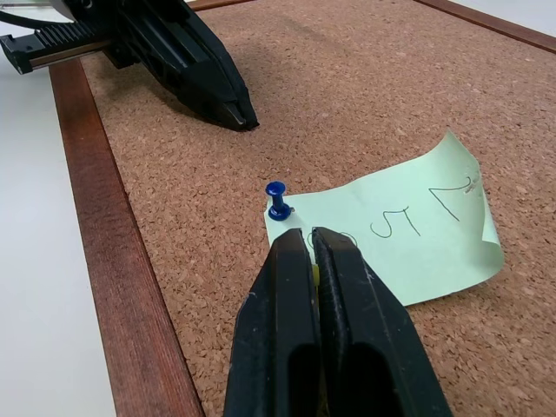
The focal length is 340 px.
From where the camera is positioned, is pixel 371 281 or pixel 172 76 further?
pixel 172 76

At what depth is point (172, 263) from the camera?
0.110 metres

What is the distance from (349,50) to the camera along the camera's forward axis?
8.47 inches

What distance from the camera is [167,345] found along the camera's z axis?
9.1 centimetres

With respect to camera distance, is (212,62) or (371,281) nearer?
(371,281)

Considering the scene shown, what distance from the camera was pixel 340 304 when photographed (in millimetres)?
67

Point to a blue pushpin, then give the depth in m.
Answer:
(278, 202), 0.117 m

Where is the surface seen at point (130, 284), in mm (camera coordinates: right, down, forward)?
(-43, 23, 103)

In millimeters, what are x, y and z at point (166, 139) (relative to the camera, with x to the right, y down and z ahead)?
(-48, -31, 155)

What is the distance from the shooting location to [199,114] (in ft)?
0.538

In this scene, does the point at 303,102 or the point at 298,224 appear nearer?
the point at 298,224

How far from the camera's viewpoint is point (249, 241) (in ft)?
0.379

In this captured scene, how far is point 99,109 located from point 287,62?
10.9cm

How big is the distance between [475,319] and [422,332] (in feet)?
0.054

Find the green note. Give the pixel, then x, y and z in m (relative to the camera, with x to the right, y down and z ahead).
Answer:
(401,233), at (0.043, 0.008, 0.114)

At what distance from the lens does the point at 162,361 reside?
8.8cm

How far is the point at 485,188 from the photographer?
5.13 inches

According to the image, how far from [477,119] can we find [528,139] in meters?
0.023

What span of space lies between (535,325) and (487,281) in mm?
16
